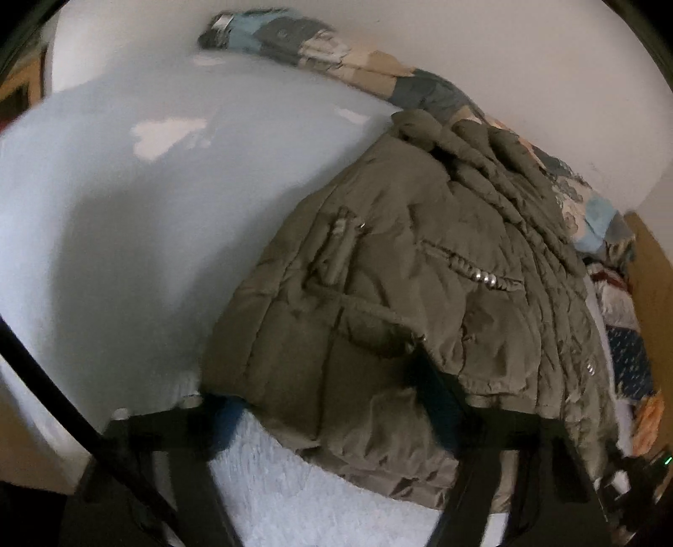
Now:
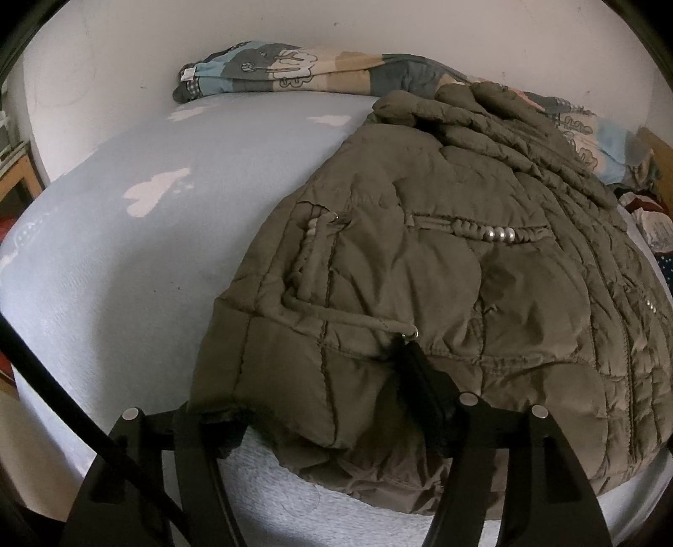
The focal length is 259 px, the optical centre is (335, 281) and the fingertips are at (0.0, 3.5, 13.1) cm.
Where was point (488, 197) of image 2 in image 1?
[481, 241]
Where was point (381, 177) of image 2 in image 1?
[399, 197]
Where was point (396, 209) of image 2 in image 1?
[408, 231]
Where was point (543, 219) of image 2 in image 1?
[519, 274]
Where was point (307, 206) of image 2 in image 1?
[335, 207]
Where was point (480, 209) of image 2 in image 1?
[473, 251]
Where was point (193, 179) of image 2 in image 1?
[209, 135]
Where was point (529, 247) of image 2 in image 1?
[505, 295]
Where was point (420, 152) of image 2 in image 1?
[433, 182]
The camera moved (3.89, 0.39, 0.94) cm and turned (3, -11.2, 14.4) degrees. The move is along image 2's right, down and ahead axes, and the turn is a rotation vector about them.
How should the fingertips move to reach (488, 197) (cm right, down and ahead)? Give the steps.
Match in image 1: (481, 241)
Lens distortion: noticeable, but triangulation still works here
With the camera's turn undone = (481, 241) rotated by (-3, 11.2, -14.4) degrees = (538, 204)
Parallax in x = 538 - 488 = 50 px
Pixels from centre = 538 - 335 = 203 px
Depth = (focal length * move right - pixels from centre * move ahead) / parallax = (259 * 3.89 - 203 * 0.94) / 50 = (1007.51 - 190.82) / 50 = 816.69 / 50 = 16.3 cm
Right of the camera ≈ 11.5 cm
Down from the camera ≈ -6.3 cm
Offset = (right, down, depth) - fingertips = (11.5, -6.3, 16.3) - (0.0, 3.5, 13.1) = (11.5, -9.8, 3.2) cm
Is that point where the fingertips would close? no
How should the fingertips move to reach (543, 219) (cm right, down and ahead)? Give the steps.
Match in image 1: (519, 274)
Lens distortion: too large to triangulate
Depth ≈ 16.4 cm
Right of the camera ≈ 17.9 cm
Down from the camera ≈ -5.2 cm
Offset = (right, down, depth) - fingertips = (17.9, -5.2, 16.4) - (0.0, 3.5, 13.1) = (17.9, -8.7, 3.3) cm
Is that point where the fingertips would close? no
